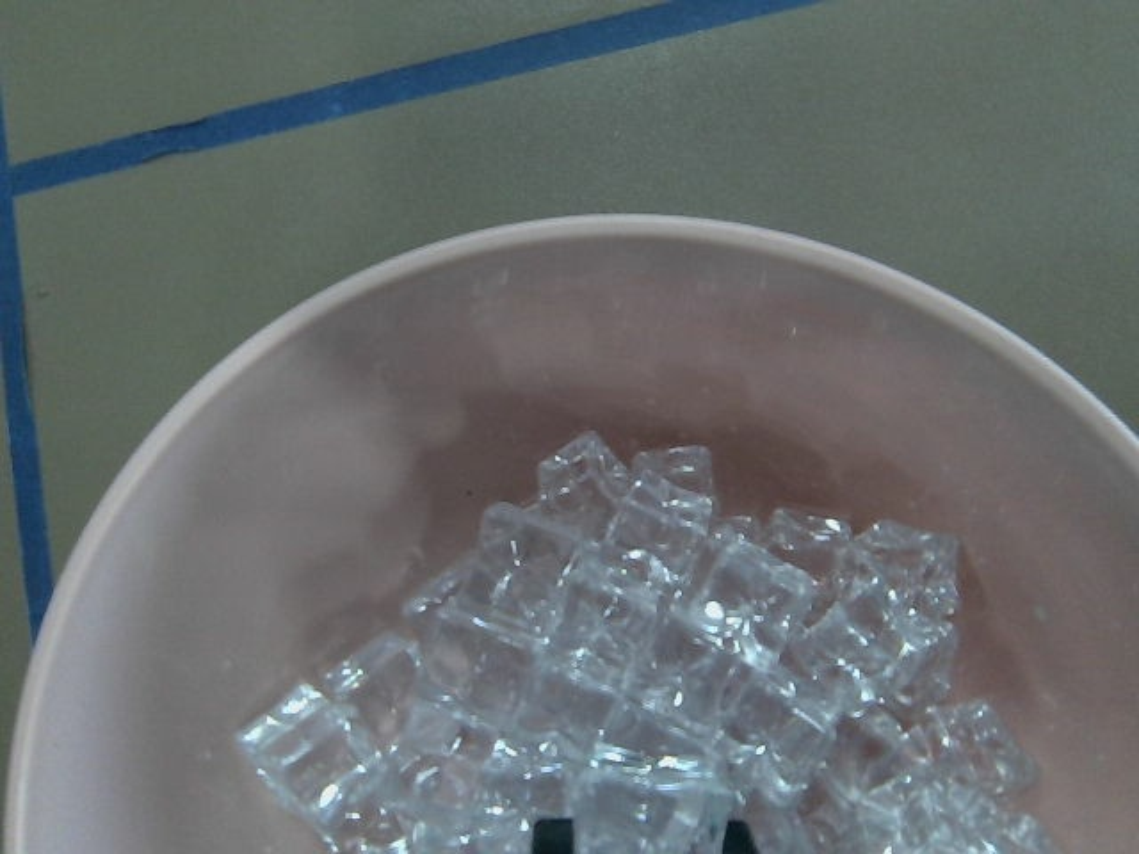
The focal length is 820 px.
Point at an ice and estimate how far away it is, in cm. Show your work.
Position in the image: (582, 481)
Endpoints: (559, 520), (602, 443)
Size in pixels = √((602 - 559)² + (520 - 443)²) = 88 px
True size ≈ 2.1 cm
Depth = focal length × true size / size in pixels = 820 × 2.1 / 88 = 19.6 cm
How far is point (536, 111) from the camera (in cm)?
23.2
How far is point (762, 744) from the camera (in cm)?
16.5
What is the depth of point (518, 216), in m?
0.23
